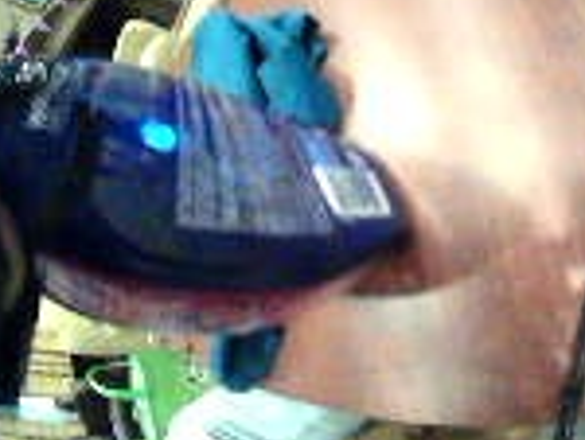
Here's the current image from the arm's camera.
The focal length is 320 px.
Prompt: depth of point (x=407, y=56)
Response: 7.4 inches

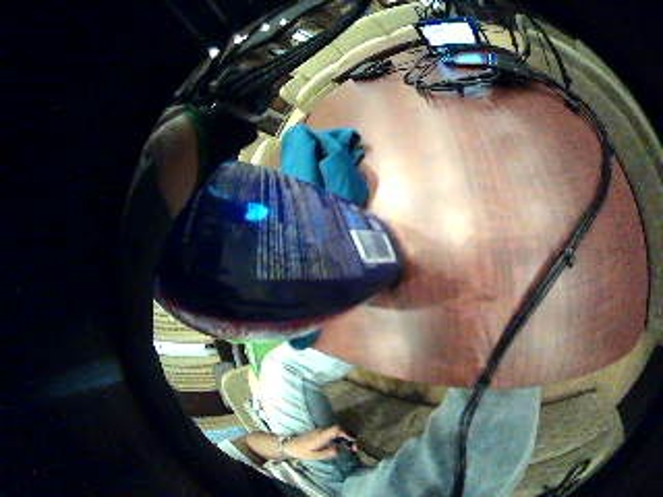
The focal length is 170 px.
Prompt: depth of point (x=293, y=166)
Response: 8.9 inches

